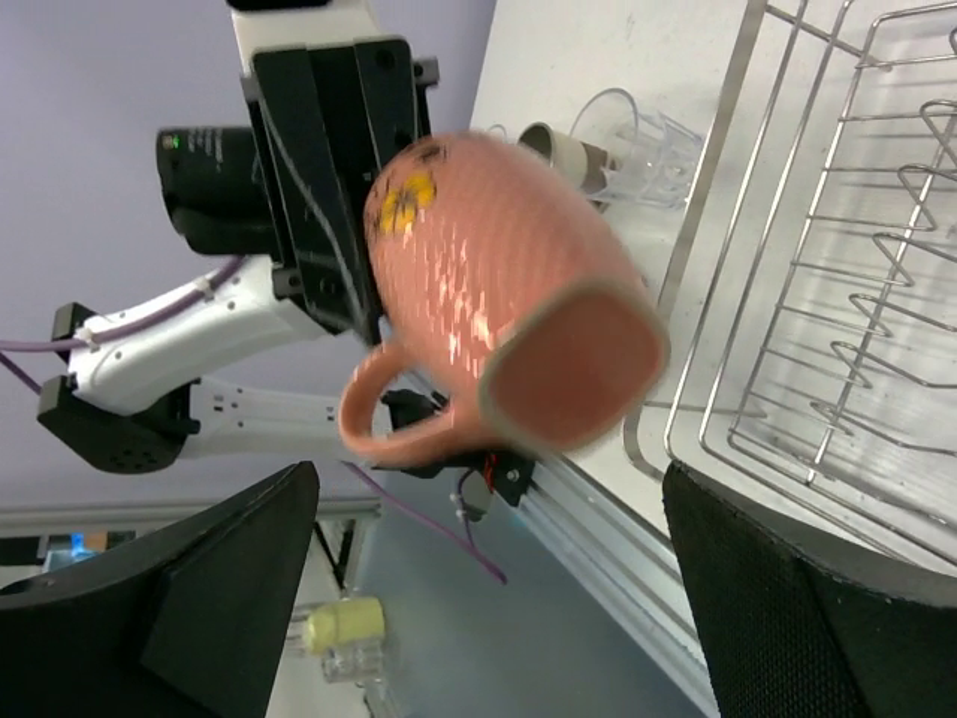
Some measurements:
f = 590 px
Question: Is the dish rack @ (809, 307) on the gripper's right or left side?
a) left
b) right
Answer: b)

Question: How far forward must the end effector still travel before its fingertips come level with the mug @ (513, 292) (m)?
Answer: 0.021 m

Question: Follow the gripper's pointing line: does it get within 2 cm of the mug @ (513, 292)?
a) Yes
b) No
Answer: b)

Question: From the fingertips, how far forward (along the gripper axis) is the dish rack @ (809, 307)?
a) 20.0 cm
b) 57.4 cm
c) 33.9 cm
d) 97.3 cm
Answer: a)

